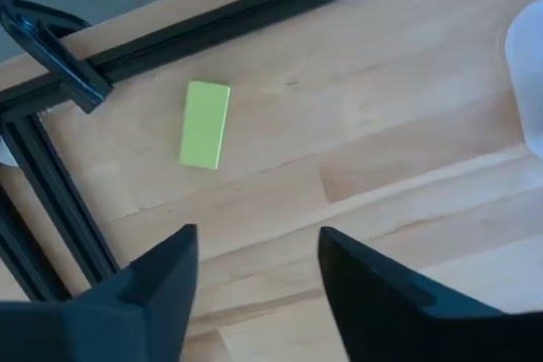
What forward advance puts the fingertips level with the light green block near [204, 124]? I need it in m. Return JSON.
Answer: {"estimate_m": 0.136}
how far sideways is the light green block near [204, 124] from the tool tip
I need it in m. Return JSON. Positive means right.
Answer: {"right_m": -0.029}
